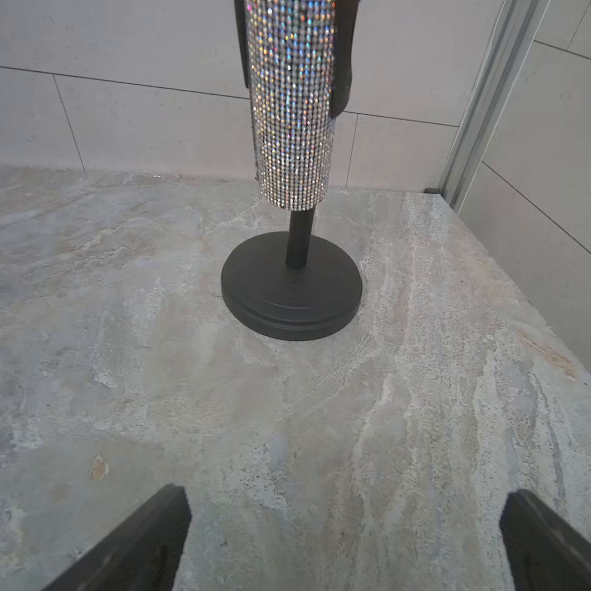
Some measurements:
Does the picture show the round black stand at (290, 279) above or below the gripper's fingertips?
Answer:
Above.
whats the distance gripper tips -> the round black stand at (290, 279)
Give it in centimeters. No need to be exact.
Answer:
19 centimeters.
